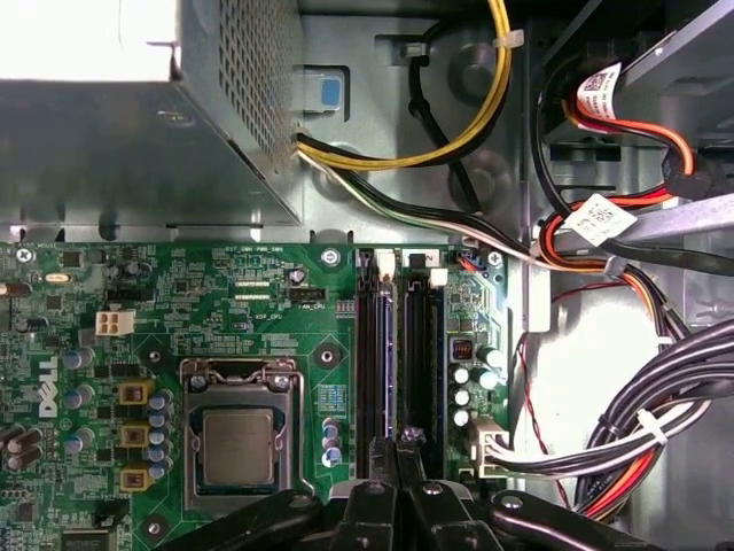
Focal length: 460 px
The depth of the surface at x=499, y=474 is 17.6 centimeters.
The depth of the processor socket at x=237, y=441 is 19.3 centimeters.
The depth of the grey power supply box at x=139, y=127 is 7.7 centimeters.
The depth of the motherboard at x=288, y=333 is 20.0 centimeters.
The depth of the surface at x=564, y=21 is 20.8 centimeters.
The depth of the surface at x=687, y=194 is 12.9 centimeters.
